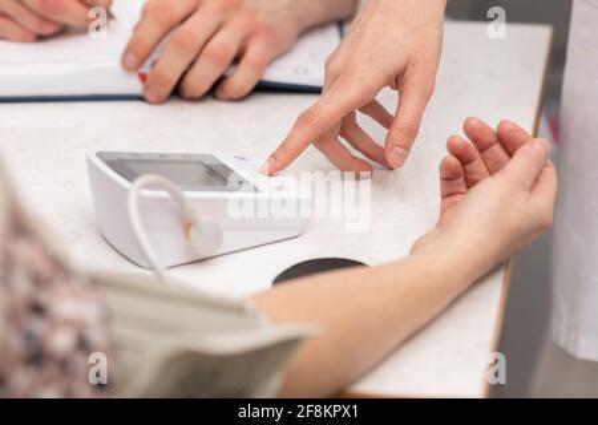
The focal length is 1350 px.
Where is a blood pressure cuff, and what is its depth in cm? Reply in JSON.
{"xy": [192, 341], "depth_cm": 68.9}
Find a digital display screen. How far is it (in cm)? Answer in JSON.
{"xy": [180, 170], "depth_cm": 93.9}
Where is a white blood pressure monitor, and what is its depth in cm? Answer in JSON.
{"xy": [205, 194], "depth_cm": 90.0}
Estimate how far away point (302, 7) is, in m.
1.23
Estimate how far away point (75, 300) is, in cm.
67.7
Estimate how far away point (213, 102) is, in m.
1.17
